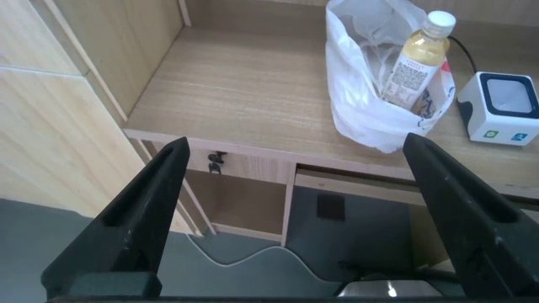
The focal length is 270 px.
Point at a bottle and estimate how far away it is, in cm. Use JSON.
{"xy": [422, 57], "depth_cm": 39.7}
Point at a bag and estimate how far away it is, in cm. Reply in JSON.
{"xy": [371, 25], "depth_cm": 56.9}
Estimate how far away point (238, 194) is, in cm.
100.9
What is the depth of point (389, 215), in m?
1.109
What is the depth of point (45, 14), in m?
0.320
